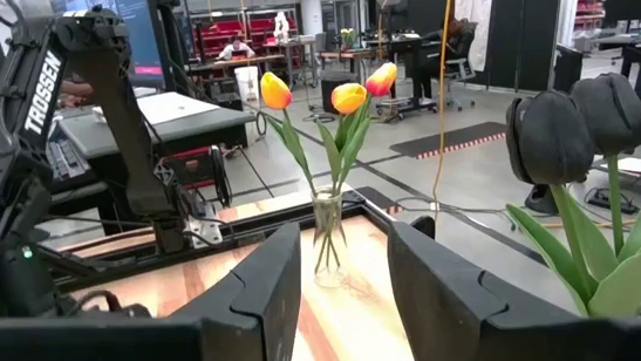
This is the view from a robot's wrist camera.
I want the depth gap: how far behind pixel x=305, y=226 is pixel x=408, y=94?
A: 2476 millimetres
B: 1320 millimetres
C: 4645 millimetres
Answer: C
Of pixel x=462, y=211 and pixel x=600, y=339, which is a longer way from the camera?
A: pixel x=462, y=211
B: pixel x=600, y=339
Answer: A
What's the camera's distance to pixel x=215, y=88?
A: 4873 millimetres
B: 7542 millimetres
C: 11671 millimetres
D: 18062 millimetres
Answer: A
Give the depth of pixel x=93, y=74 relative to the camera.
A: 241 millimetres
B: 472 millimetres
Answer: B
Camera distance of pixel x=79, y=46?
A: 419 millimetres
B: 885 millimetres
C: 198 millimetres
Answer: A
